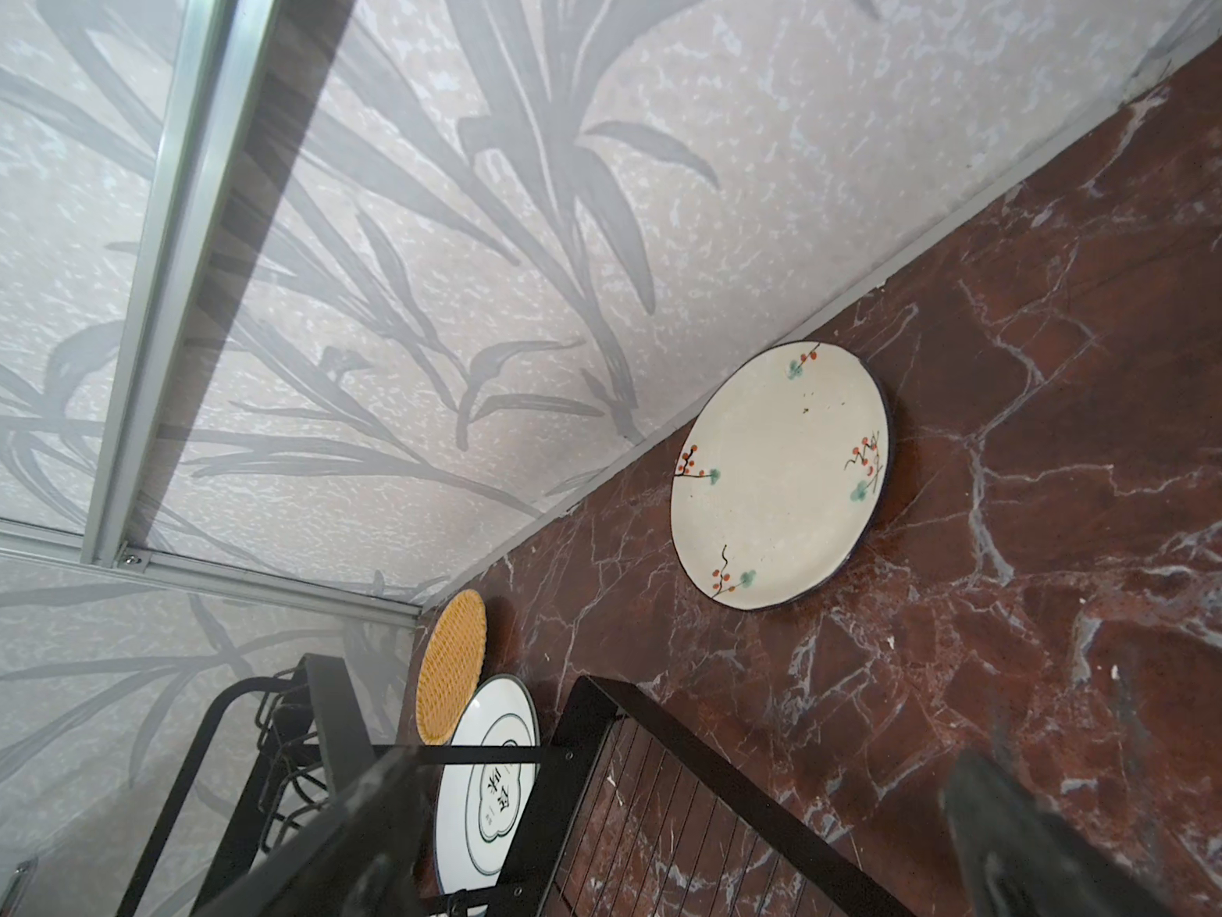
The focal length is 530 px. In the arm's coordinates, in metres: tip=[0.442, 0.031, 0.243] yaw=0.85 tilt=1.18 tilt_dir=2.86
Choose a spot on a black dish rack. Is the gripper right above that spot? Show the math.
Black dish rack: pixel (653, 847)
Where the gripper would land: (1058, 796)
Offset right in the image ≈ -0.266 m
Offset up in the image ≈ -0.030 m
Image right, in the arm's axes = (cos(yaw), sin(yaw)) = (cos(0.85), sin(0.85)) = (0.660, 0.751)
Image up, in the arm's axes = (-sin(yaw), cos(yaw)) = (-0.751, 0.660)
Move = offset right · image right + offset up · image up = -0.266 · (0.660, 0.751) + (-0.030) · (-0.751, 0.660) = (-0.153, -0.220) m
Target = tip + move = (0.442, 0.031) + (-0.153, -0.220) = (0.289, -0.189) m
Distance to move = √((-0.153)² + (-0.220)²) = 0.268 m
Lined up (within 0.02 m)? 0.268 ≥ 0.02, so no
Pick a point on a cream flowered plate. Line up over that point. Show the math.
Cream flowered plate: pixel (783, 460)
Where the gripper would land: (1058, 796)
Offset right in the image ≈ -0.115 m
Offset up in the image ≈ 0.209 m
Image right, in the arm's axes = (cos(yaw), sin(yaw)) = (cos(0.85), sin(0.85)) = (0.660, 0.751)
Image up, in the arm's axes = (-sin(yaw), cos(yaw)) = (-0.751, 0.660)
Move = offset right · image right + offset up · image up = -0.115 · (0.660, 0.751) + 0.209 · (-0.751, 0.660) = (-0.233, 0.052) m
Target = tip + move = (0.442, 0.031) + (-0.233, 0.052) = (0.209, 0.083) m
Distance to move = √((-0.233)² + 0.052²) = 0.239 m
Lined up to begin with (within 0.02 m)? 0.239 ≥ 0.02, so no
